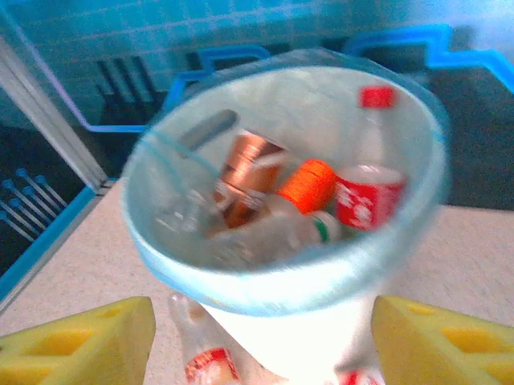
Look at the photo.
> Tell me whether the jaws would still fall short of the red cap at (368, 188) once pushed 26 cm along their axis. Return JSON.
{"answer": false}
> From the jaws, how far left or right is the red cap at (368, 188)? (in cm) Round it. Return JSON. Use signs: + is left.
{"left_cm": -10}
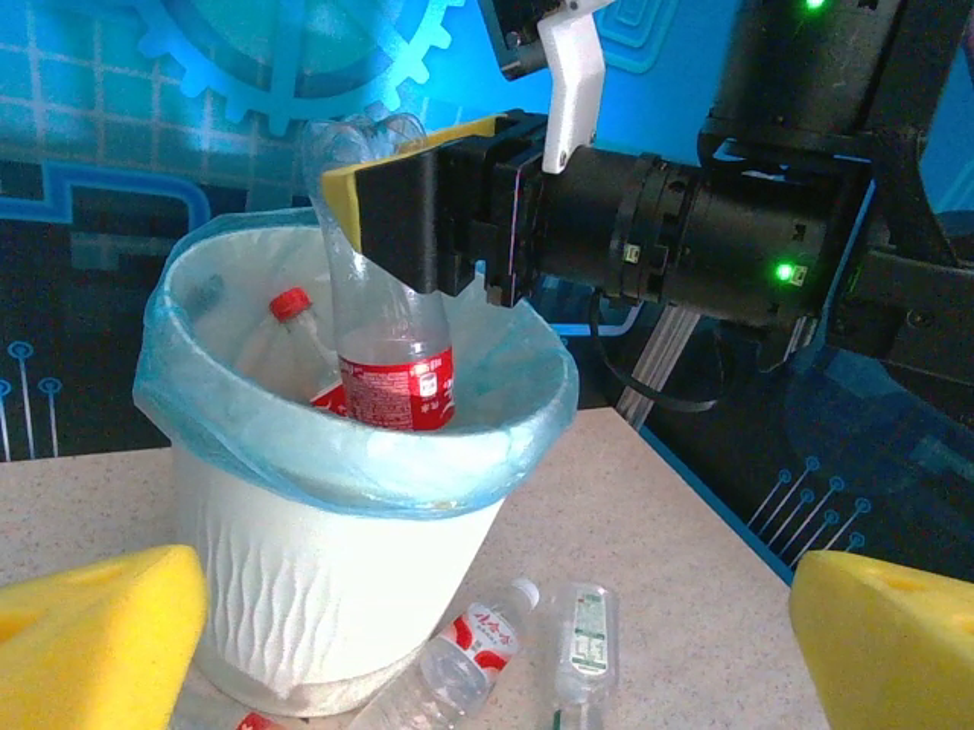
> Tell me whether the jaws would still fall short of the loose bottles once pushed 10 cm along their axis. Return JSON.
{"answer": true}
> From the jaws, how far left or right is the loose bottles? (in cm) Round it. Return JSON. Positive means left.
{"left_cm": 3}
